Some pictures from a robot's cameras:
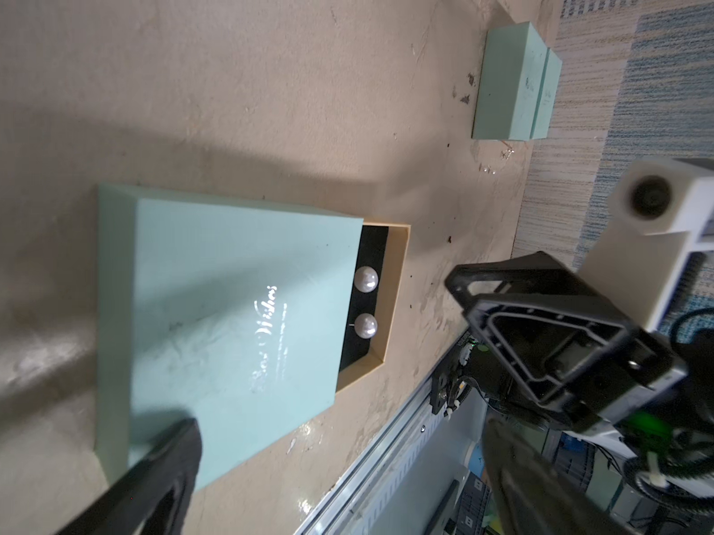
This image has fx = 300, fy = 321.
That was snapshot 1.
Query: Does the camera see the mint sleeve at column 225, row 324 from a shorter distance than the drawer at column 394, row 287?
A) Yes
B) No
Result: A) Yes
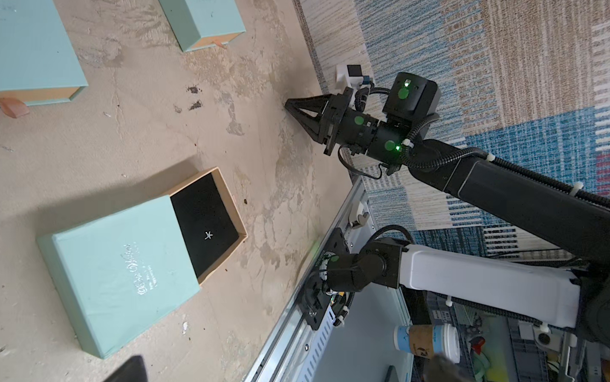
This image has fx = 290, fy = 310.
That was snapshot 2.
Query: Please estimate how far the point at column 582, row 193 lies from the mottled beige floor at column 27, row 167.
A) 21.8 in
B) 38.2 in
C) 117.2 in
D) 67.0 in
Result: A) 21.8 in
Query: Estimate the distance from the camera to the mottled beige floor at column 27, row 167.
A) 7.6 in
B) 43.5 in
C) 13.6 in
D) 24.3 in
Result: A) 7.6 in
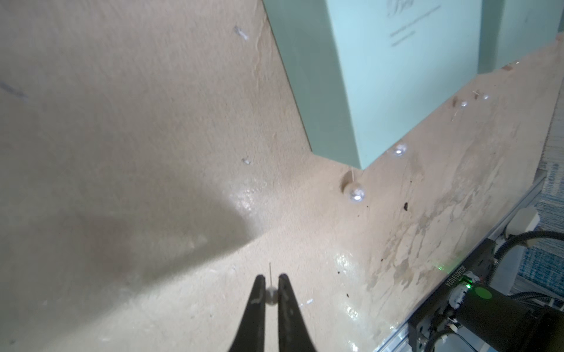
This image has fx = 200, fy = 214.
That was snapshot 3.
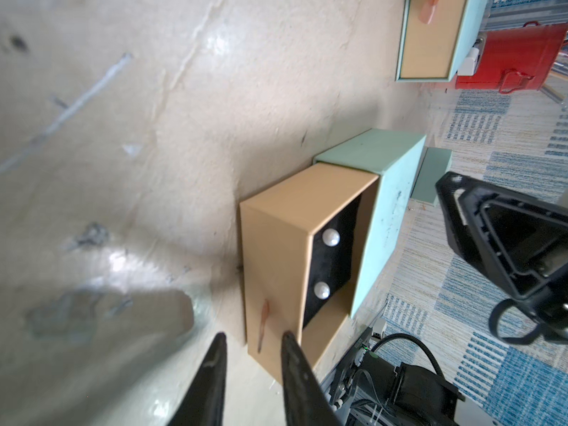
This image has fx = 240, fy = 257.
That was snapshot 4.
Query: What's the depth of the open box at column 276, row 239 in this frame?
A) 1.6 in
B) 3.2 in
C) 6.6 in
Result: B) 3.2 in
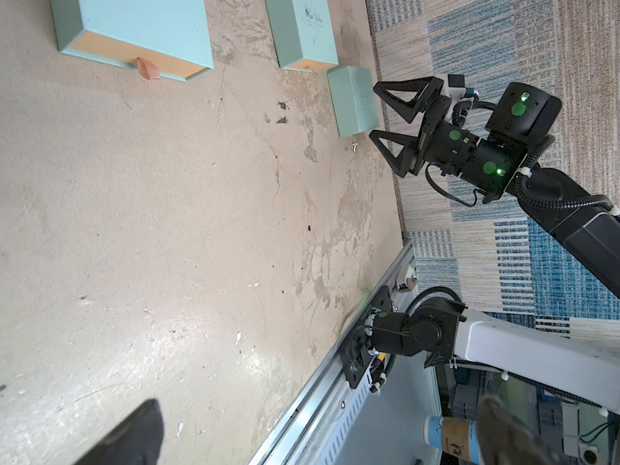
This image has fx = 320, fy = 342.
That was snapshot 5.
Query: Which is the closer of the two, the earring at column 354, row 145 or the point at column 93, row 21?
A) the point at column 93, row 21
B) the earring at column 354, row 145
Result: A) the point at column 93, row 21
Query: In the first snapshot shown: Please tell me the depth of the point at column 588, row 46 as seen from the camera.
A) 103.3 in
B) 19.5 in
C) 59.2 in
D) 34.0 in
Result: B) 19.5 in
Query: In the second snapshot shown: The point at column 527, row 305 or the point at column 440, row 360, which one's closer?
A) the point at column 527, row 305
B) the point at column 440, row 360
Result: B) the point at column 440, row 360
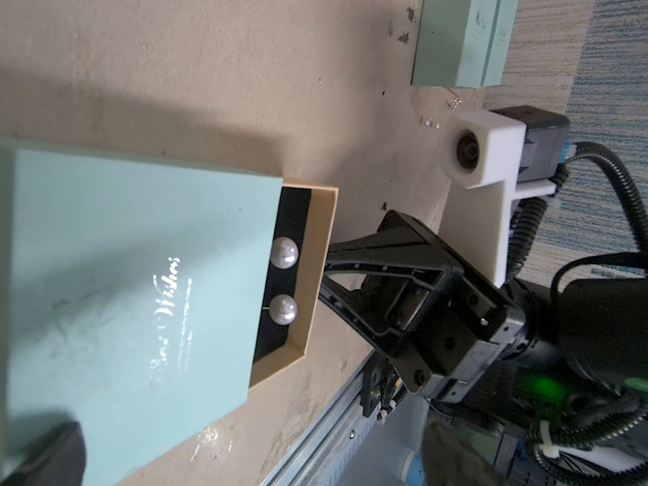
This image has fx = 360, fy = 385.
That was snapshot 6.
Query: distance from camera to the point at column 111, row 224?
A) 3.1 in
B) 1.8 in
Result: A) 3.1 in
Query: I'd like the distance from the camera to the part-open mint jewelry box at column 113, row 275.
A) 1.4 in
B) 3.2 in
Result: B) 3.2 in
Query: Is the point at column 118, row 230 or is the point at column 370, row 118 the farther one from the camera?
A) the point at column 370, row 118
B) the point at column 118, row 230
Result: A) the point at column 370, row 118
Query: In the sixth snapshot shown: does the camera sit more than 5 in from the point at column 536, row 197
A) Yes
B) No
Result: A) Yes
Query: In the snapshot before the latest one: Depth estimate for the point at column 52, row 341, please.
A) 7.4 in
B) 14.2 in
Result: A) 7.4 in
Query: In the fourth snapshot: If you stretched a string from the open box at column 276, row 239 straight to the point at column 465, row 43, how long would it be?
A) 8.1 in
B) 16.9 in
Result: A) 8.1 in
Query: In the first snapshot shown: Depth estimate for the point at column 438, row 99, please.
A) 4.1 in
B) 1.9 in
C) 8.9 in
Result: C) 8.9 in
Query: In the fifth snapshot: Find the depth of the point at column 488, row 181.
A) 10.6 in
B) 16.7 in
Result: B) 16.7 in
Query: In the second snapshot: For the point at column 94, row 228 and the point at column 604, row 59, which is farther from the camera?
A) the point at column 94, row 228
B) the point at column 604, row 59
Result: B) the point at column 604, row 59
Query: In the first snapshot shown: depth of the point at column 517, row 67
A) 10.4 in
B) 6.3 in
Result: A) 10.4 in
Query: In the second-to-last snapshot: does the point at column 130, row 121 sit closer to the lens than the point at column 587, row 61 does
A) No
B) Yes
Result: B) Yes
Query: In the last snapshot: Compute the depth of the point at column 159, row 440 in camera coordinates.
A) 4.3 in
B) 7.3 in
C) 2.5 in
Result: A) 4.3 in
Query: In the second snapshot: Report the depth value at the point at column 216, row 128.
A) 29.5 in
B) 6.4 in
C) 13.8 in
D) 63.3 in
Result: C) 13.8 in
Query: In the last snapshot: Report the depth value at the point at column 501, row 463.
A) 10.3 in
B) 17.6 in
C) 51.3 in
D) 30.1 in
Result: D) 30.1 in
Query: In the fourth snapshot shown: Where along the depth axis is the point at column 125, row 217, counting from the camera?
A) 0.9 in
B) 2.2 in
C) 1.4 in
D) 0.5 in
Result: B) 2.2 in
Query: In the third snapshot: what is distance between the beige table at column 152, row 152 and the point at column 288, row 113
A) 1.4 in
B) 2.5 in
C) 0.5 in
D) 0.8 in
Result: B) 2.5 in
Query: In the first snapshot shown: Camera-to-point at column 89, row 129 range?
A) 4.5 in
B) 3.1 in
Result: B) 3.1 in
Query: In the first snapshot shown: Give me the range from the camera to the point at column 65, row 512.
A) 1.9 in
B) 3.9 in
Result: B) 3.9 in
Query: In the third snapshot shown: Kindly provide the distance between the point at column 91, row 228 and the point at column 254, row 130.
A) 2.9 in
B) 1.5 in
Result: A) 2.9 in
